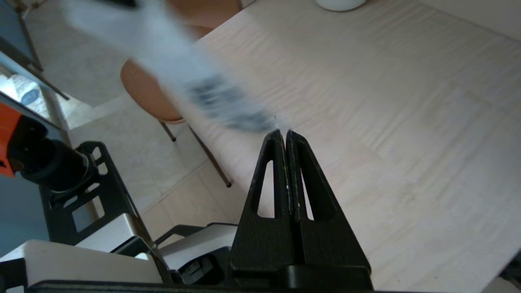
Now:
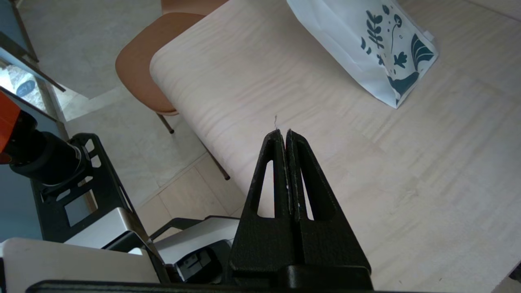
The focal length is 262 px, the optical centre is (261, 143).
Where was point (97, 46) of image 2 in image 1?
[101, 55]
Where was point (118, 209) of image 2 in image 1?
[124, 215]
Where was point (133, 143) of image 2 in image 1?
[136, 151]
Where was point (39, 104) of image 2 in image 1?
[43, 112]
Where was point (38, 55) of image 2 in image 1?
[42, 64]
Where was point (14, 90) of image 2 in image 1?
[19, 98]
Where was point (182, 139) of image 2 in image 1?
[184, 147]
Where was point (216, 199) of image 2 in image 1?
[217, 207]
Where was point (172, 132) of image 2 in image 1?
[174, 140]
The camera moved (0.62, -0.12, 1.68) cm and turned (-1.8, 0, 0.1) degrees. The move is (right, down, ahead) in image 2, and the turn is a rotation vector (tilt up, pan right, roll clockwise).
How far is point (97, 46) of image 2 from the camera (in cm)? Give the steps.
In image 1: (101, 55)
Lens distortion: small
Without the rotation = (101, 55) rotated by (1.8, 0, -0.1) degrees = (99, 46)
Disparity in x = 99 - 97 = 2 px, too small to triangulate
Depth: about 201.6 cm
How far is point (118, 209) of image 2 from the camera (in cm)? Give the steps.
In image 1: (124, 215)
Lens distortion: small
Without the rotation = (124, 215) rotated by (1.8, 0, -0.1) degrees = (125, 206)
Disparity in x = 125 - 118 = 7 px, too small to triangulate
Depth: about 48.0 cm
